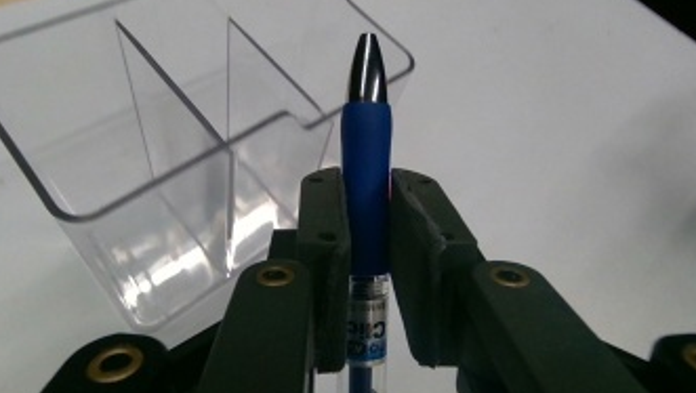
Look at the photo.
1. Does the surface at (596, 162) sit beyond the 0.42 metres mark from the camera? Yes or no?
No.
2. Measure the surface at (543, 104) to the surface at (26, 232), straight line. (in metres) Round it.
0.30 metres.
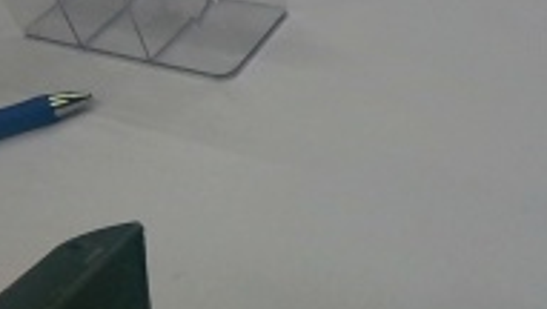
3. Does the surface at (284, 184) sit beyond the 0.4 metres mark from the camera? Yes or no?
No.
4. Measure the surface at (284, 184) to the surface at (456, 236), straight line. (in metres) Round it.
0.07 metres.
